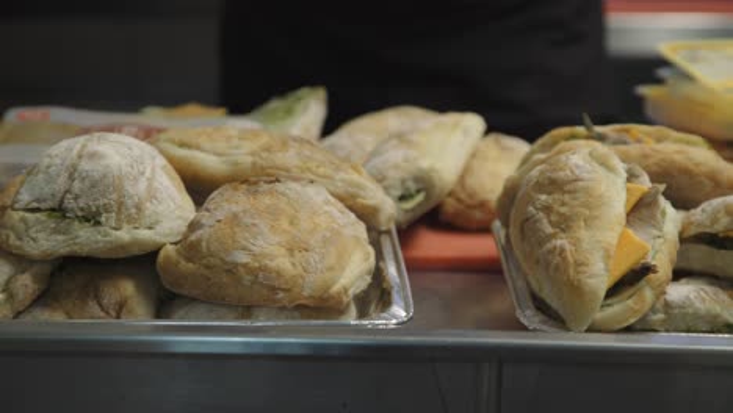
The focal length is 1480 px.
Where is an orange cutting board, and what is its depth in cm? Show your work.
Pixel: (447, 247)
Edge pixels: (400, 241), (497, 254)
Apparent size = sqrt((497 - 400)**2 + (254 - 241)**2) = 98 px
True size ~ 6.7 cm
Depth = focal length * true size / apparent size = 1480 * 6.7 / 98 = 101.2 cm
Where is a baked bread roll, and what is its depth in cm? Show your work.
Pixel: (270, 161)
Edge pixels: (154, 140), (389, 199)
Apparent size = sqrt((389 - 154)**2 + (199 - 140)**2) = 242 px
True size ~ 14.8 cm
Depth = focal length * true size / apparent size = 1480 * 14.8 / 242 = 90.5 cm
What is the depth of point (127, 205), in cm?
82.6
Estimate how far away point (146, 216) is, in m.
0.829
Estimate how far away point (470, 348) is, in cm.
77.8
